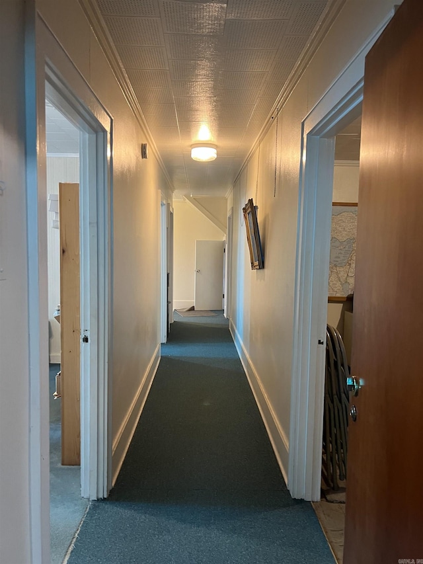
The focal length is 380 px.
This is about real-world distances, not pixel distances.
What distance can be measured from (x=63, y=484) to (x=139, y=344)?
3.94 ft

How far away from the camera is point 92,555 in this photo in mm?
1664

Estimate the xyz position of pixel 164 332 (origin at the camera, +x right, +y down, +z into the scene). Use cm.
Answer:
(-68, 74, 551)

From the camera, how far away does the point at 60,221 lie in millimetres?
2258

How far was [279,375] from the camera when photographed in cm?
254

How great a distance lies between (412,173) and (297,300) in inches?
48.6

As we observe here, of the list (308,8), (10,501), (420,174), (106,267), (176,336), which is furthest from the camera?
(176,336)

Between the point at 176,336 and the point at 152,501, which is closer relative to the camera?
the point at 152,501

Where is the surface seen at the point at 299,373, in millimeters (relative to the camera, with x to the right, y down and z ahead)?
(485, 504, 2066)

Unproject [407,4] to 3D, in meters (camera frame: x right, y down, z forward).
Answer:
(0.48, -0.69, 0.93)

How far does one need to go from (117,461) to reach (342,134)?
2792mm

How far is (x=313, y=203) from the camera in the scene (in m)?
1.98

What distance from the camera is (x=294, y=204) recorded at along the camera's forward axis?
2197 millimetres

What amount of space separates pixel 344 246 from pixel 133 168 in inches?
82.1

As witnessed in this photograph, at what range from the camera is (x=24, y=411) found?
43.8 inches

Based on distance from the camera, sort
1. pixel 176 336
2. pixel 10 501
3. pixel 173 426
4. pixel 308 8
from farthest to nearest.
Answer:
pixel 176 336, pixel 173 426, pixel 308 8, pixel 10 501

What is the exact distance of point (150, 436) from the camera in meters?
2.77

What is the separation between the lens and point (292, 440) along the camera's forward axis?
2.13 m

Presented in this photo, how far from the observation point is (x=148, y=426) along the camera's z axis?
2.93 meters

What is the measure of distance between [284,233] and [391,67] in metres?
1.48

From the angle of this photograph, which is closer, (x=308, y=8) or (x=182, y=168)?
(x=308, y=8)

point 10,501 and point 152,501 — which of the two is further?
point 152,501

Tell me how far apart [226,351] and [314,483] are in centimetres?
307
